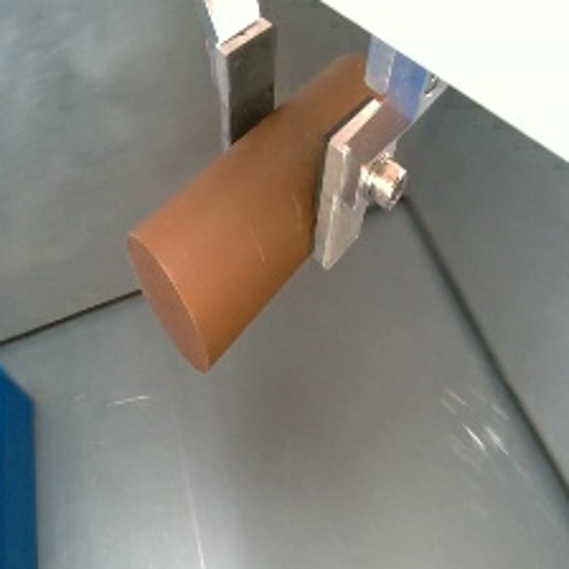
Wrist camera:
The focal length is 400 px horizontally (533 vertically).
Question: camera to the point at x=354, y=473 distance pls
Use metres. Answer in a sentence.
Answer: The camera is separated from the point at x=354, y=473 by 0.291 metres.

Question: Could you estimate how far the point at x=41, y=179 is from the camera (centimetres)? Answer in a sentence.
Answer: From the viewpoint of this photo, the point at x=41, y=179 is 29.3 centimetres away.

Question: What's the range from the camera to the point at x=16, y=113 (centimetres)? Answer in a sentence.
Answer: The distance between the lens and the point at x=16, y=113 is 27.9 centimetres.

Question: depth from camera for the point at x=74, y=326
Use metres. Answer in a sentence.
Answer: The z-distance from the camera to the point at x=74, y=326 is 0.323 metres.

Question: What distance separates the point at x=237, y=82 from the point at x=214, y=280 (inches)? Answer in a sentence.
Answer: The segment joining the point at x=237, y=82 and the point at x=214, y=280 has a length of 2.3 inches.

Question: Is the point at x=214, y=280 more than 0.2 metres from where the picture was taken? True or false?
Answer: False.

